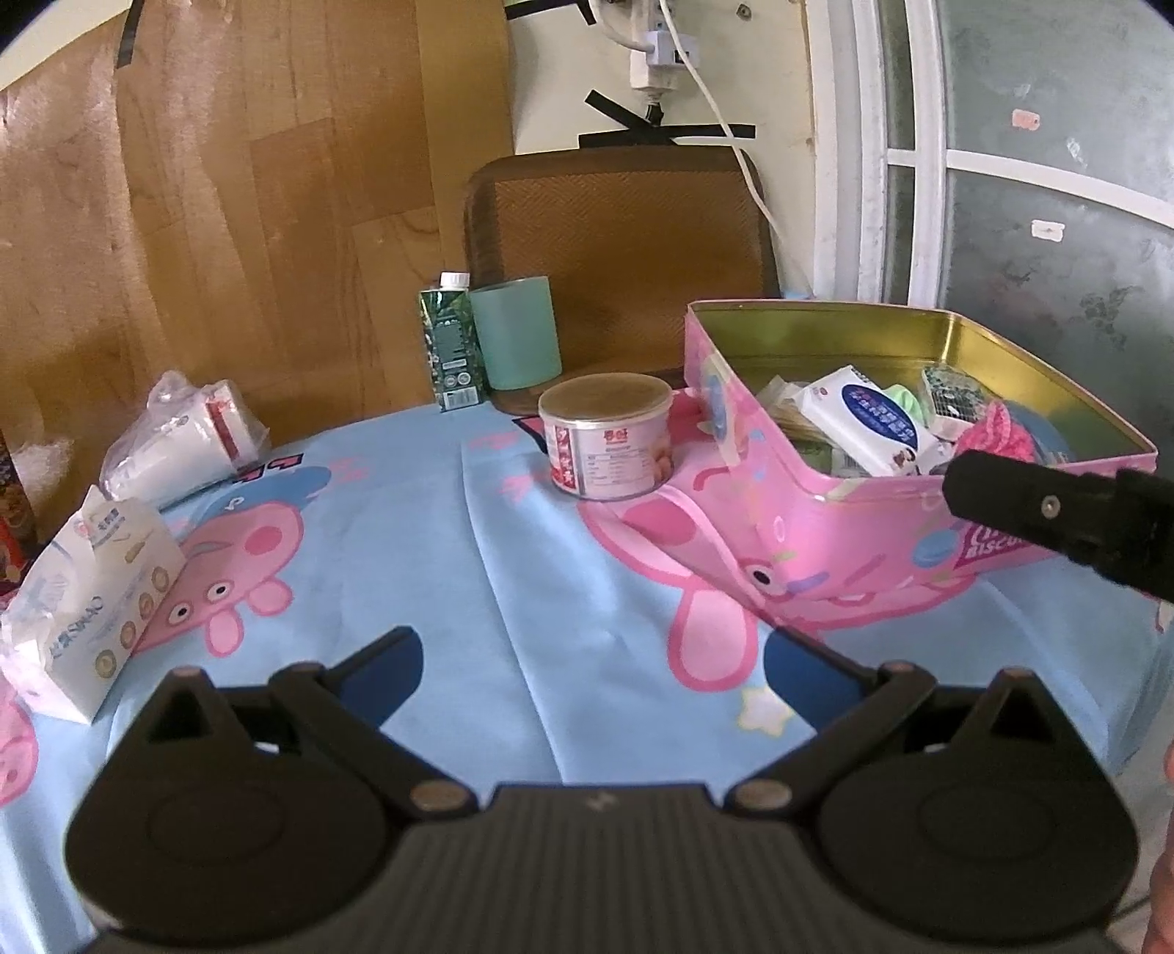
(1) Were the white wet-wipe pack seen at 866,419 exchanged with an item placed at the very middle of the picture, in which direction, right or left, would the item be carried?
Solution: Right.
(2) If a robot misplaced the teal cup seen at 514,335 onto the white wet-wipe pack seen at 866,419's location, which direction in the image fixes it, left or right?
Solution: Left.
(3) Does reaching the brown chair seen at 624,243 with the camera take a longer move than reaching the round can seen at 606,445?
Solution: Yes.
